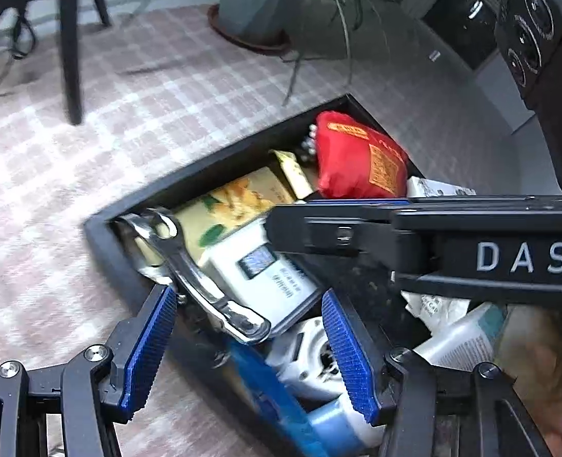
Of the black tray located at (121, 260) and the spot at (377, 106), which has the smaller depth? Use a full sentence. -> Of the spot at (377, 106) and the black tray located at (121, 260), the one nearer the lens is the black tray located at (121, 260).
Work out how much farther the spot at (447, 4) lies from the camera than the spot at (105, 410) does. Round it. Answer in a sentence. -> The depth of the spot at (447, 4) minus the depth of the spot at (105, 410) comes out to 97 centimeters.
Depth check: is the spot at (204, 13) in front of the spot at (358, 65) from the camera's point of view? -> Yes.
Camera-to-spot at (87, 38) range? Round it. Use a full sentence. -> The camera is separated from the spot at (87, 38) by 27 centimeters.
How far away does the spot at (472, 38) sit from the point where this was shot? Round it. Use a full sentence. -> Judging by eye, the spot at (472, 38) is 105 centimeters from the camera.
